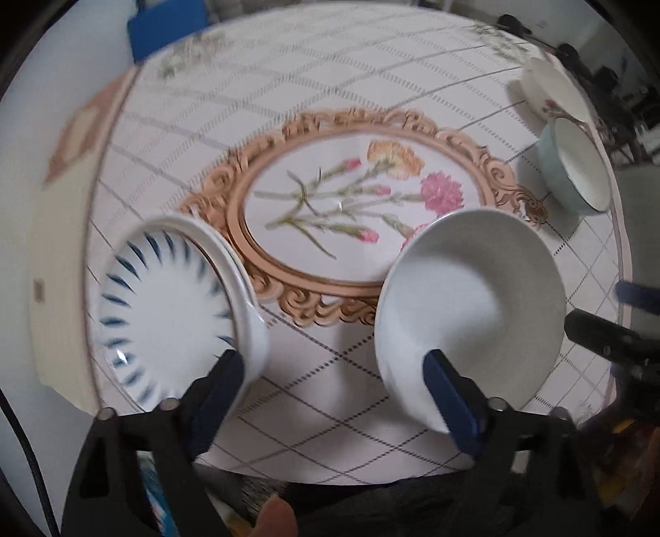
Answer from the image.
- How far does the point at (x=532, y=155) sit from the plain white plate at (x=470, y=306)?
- 0.208 metres.
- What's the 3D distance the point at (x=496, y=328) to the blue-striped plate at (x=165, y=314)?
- 0.300 metres.
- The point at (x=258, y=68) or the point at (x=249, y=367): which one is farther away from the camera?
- The point at (x=258, y=68).
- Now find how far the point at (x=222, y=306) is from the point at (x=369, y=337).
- 0.123 metres.
